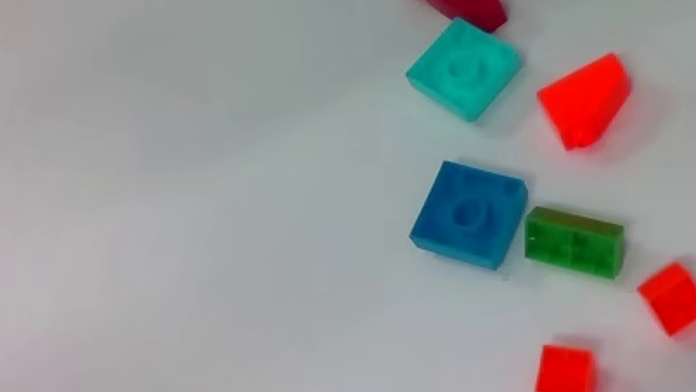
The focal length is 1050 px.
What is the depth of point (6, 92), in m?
0.47
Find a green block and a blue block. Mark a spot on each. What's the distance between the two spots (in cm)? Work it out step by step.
Green block: at (561, 238), depth ≈ 34.6 cm
Blue block: at (471, 212), depth ≈ 36.1 cm
Offset across the image ≈ 3.0 cm
Depth offset = 36.1 − 34.6 = 1.5 cm
Straight-line distance = √(offset across the image² + depth offset²) = √(3.0² + 1.5²) = 3.4 cm
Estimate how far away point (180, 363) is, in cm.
37.2
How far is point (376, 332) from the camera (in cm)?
35.7
